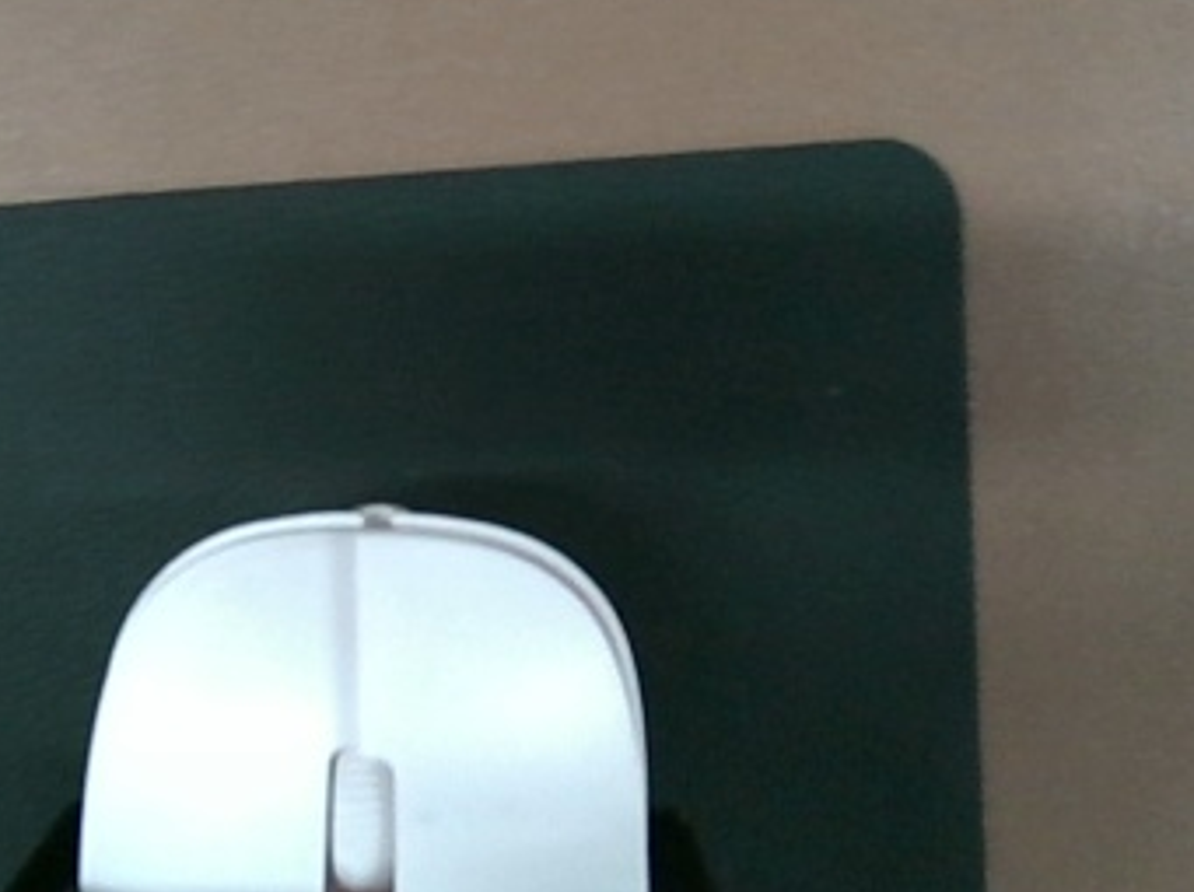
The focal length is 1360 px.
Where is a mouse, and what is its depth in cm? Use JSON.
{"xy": [365, 851], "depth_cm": 13.0}
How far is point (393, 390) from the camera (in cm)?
18.0
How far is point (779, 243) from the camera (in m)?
0.18
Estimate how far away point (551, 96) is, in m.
0.18
